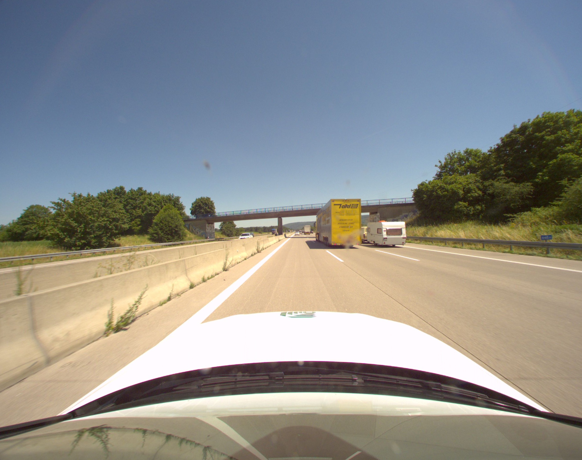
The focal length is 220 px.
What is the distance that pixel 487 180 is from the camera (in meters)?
33.0

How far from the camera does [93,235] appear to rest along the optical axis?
92.1ft

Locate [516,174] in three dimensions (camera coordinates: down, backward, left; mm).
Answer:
(-7272, -29414, -29937)

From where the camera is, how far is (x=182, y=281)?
5.80 meters

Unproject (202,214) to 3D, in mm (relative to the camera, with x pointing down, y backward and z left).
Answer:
(-3892, -60382, 25572)

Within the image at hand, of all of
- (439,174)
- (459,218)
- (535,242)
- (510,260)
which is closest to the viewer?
(510,260)

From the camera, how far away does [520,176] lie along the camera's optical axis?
31.8 metres

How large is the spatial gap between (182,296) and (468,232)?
25.6 metres

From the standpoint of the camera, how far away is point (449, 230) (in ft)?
80.5

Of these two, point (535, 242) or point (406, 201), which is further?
point (406, 201)

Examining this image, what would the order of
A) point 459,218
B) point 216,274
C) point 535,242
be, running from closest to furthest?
1. point 216,274
2. point 535,242
3. point 459,218

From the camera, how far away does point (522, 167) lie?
96.3 ft

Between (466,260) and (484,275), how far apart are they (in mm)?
3650

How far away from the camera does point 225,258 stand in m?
8.92

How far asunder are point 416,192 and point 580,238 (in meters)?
25.2

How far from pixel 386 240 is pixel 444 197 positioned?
20.9 metres

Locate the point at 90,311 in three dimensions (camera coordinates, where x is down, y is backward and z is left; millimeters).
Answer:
(1223, -3268, 3071)

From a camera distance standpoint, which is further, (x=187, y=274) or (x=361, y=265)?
(x=361, y=265)

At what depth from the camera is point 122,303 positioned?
3.77m

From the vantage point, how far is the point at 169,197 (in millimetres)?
58916

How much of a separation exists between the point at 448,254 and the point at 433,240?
33.4ft

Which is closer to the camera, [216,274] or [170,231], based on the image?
[216,274]

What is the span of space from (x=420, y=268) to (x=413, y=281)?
2.37 metres
